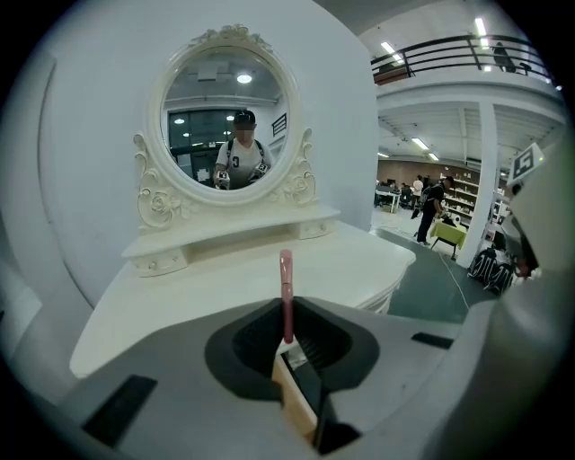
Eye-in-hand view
How far away from the viewer does pixel (253, 260) sit? No need to be exact. -> approximately 0.39 meters
depth of pixel (261, 278)
No need to be exact. -> approximately 0.31 meters
How far is pixel (303, 181) located from pixel (206, 192)? No need to be exact. -> approximately 0.36 meters
Give me the range from the camera to pixel (206, 192). No need to be exact. -> approximately 0.39 meters
Work out how far pixel (339, 280) is from the camera's viewpoint. No need to be exact. -> approximately 0.30 meters
Along the viewing direction, how far away is pixel (221, 189)? No need to be exact. -> approximately 0.42 meters
